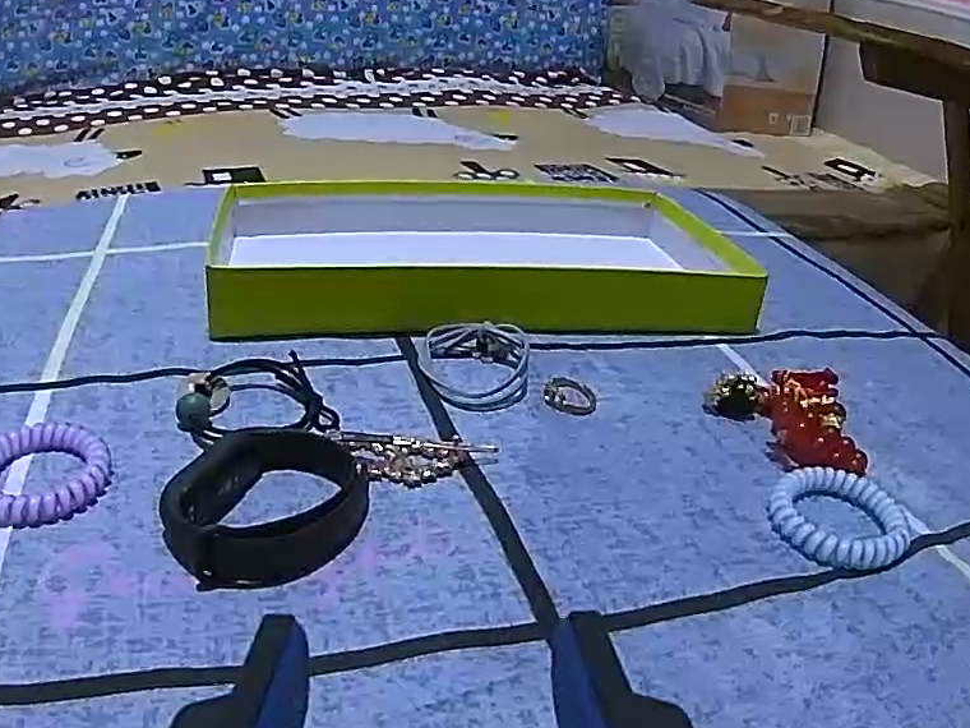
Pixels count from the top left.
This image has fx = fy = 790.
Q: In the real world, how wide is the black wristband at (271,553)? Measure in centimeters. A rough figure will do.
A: Something like 6 centimeters.
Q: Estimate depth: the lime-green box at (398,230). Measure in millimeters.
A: It's roughly 481 millimeters from the lens.
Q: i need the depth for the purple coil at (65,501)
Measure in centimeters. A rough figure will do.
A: Estimated at 23 centimeters.
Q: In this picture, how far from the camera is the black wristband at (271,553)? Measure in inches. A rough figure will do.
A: Somewhere near 8 inches.
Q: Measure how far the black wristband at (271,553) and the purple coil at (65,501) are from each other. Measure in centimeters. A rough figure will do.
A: Around 8 centimeters.
